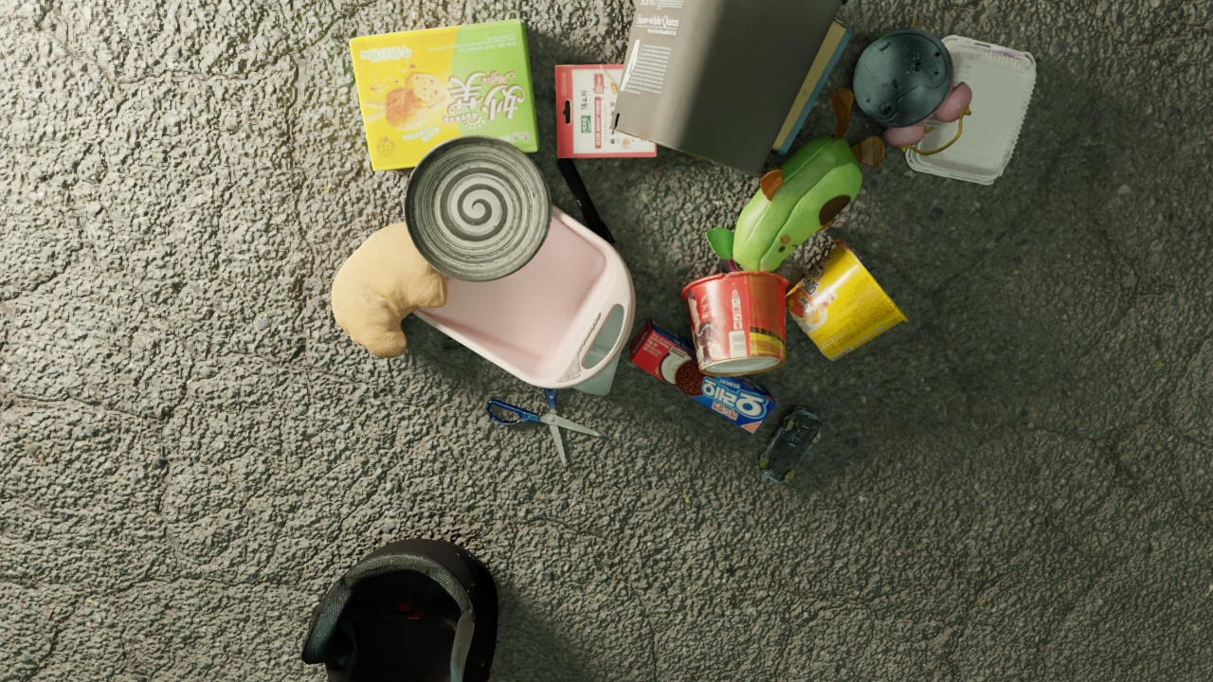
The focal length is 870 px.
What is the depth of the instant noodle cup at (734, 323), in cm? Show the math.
Edge pixels: (681, 296), (785, 296)
Physical size ≈ 13.3 cm
Apparent size = 785 - 681 = 104 px
Distance = focal length × physical size / apparent size = 870 × 13.3 / 104 = 111.3 cm
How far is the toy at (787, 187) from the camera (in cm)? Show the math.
Edge pixels: (853, 95), (713, 251)
Physical size ≈ 26.0 cm
Apparent size = √((853 - 713)² + (251 - 95)²) = 210 px
Distance = focal length × physical size / apparent size = 870 × 26.0 / 210 = 107.7 cm
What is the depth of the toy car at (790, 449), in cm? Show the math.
Edge pixels: (812, 412), (768, 479)
Physical size ≈ 11.4 cm
Apparent size = √((812 - 768)² + (479 - 412)²) = 80 px
Distance = focal length × physical size / apparent size = 870 × 11.4 / 80 = 124.0 cm
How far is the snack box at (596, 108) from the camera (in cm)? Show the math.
Edge pixels: (557, 145), (657, 145)
Physical size ≈ 12.5 cm
Apparent size = 657 - 557 = 100 px
Distance = focal length × physical size / apparent size = 870 × 12.5 / 100 = 108.8 cm
